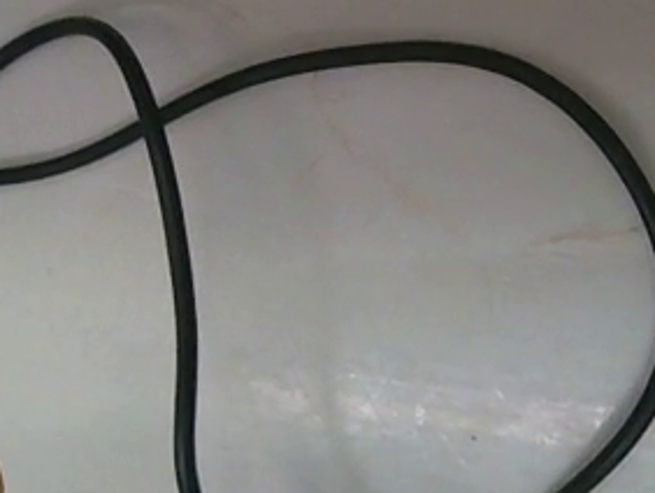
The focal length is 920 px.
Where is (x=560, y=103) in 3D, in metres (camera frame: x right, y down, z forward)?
(0.034, -0.021, 0.130)

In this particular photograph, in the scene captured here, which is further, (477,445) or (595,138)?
(477,445)

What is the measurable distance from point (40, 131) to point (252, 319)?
5.1 cm

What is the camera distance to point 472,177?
0.14 meters

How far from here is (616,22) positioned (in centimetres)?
12.5

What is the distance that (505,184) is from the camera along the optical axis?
0.14m

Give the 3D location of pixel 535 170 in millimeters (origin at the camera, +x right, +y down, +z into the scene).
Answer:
(32, -11, 136)

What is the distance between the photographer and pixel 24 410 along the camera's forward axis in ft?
0.62

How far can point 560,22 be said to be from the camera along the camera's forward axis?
0.419ft

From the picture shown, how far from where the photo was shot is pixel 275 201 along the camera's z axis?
0.506 ft

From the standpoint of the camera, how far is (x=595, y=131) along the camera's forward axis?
0.13 metres

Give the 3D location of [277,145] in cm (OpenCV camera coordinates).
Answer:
(-0.8, -1.7, 15.1)

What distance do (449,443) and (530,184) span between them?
4.7 cm

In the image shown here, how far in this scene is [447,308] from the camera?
0.487 feet

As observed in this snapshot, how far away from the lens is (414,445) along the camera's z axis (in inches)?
6.25

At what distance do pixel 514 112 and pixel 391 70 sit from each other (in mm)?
20

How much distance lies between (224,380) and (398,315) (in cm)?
3.7

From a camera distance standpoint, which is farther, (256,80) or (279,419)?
(279,419)

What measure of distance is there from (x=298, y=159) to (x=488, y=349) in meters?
0.04

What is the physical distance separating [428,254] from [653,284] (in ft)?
0.12

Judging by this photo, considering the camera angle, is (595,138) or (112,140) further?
(112,140)
